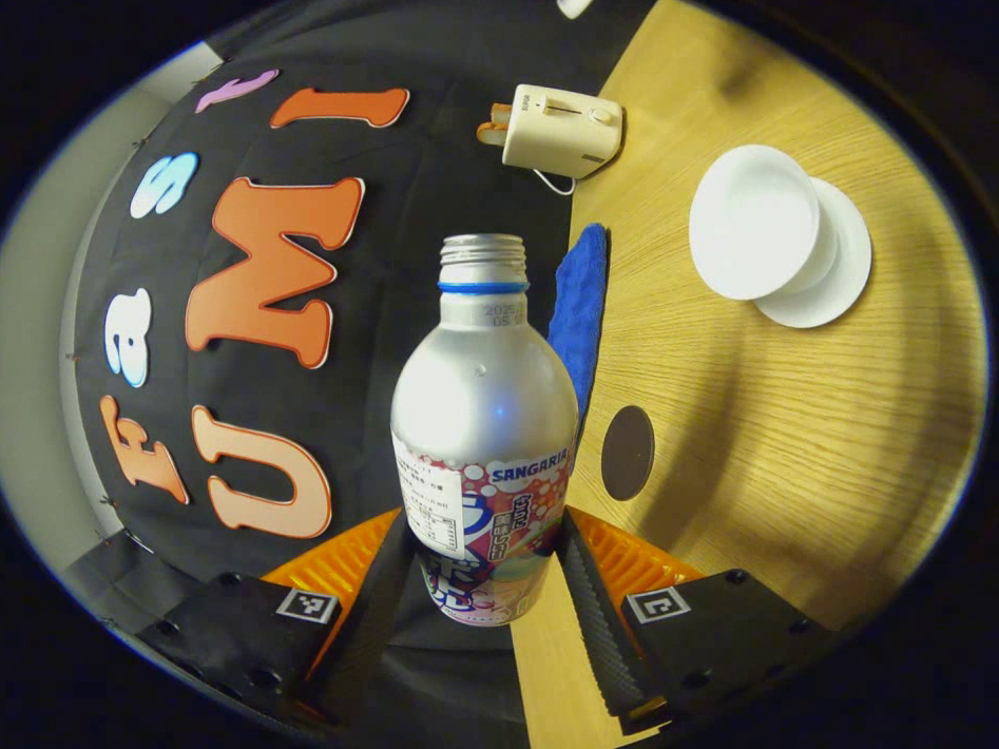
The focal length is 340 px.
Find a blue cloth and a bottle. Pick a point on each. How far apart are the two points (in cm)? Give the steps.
Blue cloth: at (569, 304), depth: about 45.7 cm
Bottle: at (484, 397), depth: about 8.8 cm
Gap across the image: about 17.6 cm
Depth gap = 45.7 - 8.8 = 36.9 cm
Total distance = sqrt(gap across the image^2 + depth gap^2) = sqrt(17.6^2 + 36.9^2) = 40.9 cm
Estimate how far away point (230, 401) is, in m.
0.488
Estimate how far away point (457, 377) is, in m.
0.090
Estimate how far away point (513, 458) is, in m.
0.088
